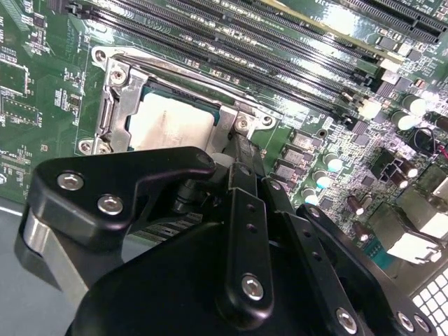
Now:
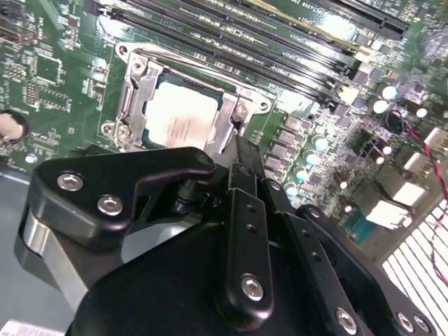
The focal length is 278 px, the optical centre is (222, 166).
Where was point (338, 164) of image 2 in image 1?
[353, 187]
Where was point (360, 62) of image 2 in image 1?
[384, 70]
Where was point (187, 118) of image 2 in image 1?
[178, 135]
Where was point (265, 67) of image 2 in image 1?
[270, 76]
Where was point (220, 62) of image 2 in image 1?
[216, 70]
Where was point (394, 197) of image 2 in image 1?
[420, 229]
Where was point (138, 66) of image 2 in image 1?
[118, 74]
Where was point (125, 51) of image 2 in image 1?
[103, 56]
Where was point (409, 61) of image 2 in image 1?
[442, 69]
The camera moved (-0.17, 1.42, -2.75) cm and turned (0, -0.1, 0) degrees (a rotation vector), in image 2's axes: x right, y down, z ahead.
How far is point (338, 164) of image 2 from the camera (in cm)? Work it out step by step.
In image 1: (353, 187)
Lens distortion: small
With the camera's turn undone = (353, 187) rotated by (0, 0.1, 0) degrees = (354, 187)
Shift in y = 187 - 164 = 23 px
Pixels from centre = 187 - 166 = 21 px
Depth = (focal length * move down - pixels from centre * move ahead) / shift = (278 * 1.42 - 21 * (-2.75)) / 23 = (394.76 - (-57.75)) / 23 = 452.51 / 23 = 19.7 cm
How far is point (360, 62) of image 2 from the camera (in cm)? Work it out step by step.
In image 1: (384, 70)
Lens distortion: small
With the camera's turn undone = (384, 70) rotated by (0, 0.1, 0) degrees = (385, 70)
Shift in x = 385 - 360 = 25 px
Pixels from centre = 385 - 222 = 163 px
Depth = (focal length * move right - pixels from centre * move ahead) / shift = (278 * (-0.17) - 163 * (-2.75)) / 25 = (-47.26 - (-448.25)) / 25 = 400.99 / 25 = 16.0 cm
